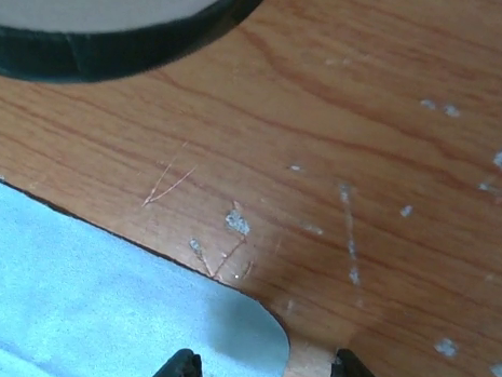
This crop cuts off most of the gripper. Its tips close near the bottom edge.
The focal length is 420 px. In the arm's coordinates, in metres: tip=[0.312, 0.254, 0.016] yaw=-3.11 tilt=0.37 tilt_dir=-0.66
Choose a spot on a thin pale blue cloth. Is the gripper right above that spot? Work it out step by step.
Thin pale blue cloth: pixel (45, 319)
Where the gripper would land: (271, 351)
Offset right in the image: about -0.065 m
Offset up in the image: about 0.000 m
Image right, in the arm's axes = (cos(yaw), sin(yaw)) = (cos(-3.11), sin(-3.11)) = (-1.000, -0.032)
Image up, in the arm's axes = (-sin(yaw), cos(yaw)) = (0.032, -1.000)
Move = offset right * image right + offset up * image up = -0.065 * (-1.000, -0.032) + 0.000 * (0.032, -1.000) = (0.065, 0.002) m
New position = tip + move = (0.312, 0.254) + (0.065, 0.002) = (0.377, 0.256) m
Length of the move = sqrt(0.065^2 + 0.002^2) = 0.065 m
Lined up (within 0.02 m)? 0.065 >= 0.02, so no
